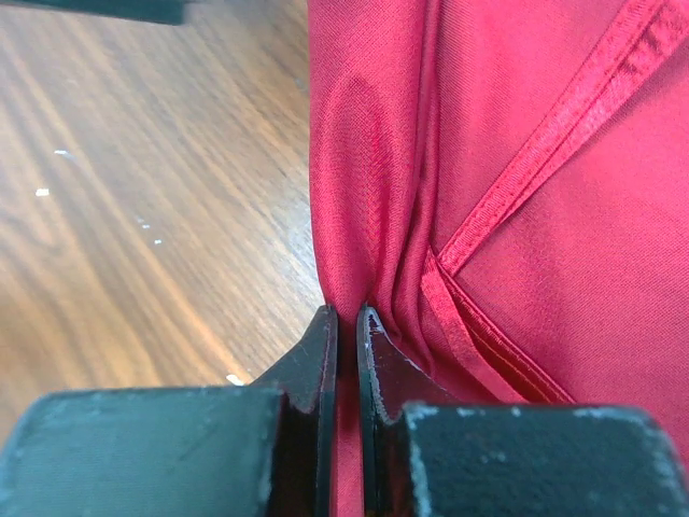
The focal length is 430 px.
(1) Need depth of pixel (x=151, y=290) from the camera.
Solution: 7.7 in
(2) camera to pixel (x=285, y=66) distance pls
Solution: 6.2 in
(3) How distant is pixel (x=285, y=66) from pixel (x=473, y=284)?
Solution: 4.2 in
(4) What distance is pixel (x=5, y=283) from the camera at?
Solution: 9.5 in
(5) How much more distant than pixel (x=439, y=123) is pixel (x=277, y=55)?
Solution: 1.1 in
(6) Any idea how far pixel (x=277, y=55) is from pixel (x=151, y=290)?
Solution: 4.6 in
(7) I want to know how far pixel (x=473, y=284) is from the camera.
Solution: 5.3 in
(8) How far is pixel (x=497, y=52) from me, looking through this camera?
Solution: 4.8 in
